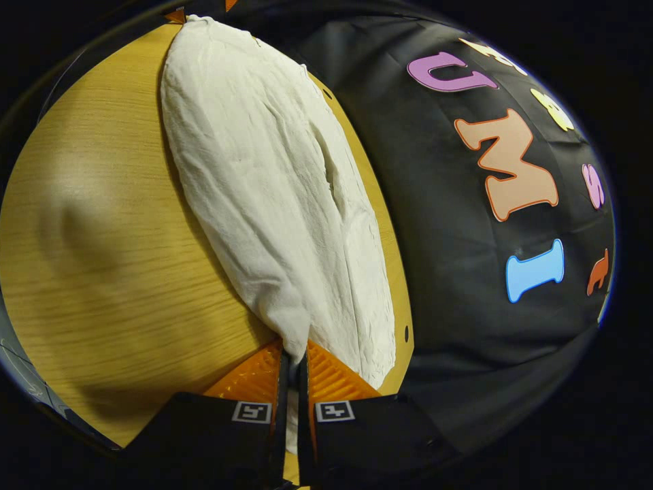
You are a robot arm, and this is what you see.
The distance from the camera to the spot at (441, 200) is 590 millimeters.
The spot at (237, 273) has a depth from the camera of 111 millimeters.
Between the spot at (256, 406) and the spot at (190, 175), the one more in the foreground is the spot at (256, 406).
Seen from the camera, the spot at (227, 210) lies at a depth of 109 millimeters.
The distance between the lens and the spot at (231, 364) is 94 millimeters.
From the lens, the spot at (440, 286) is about 623 millimeters away.
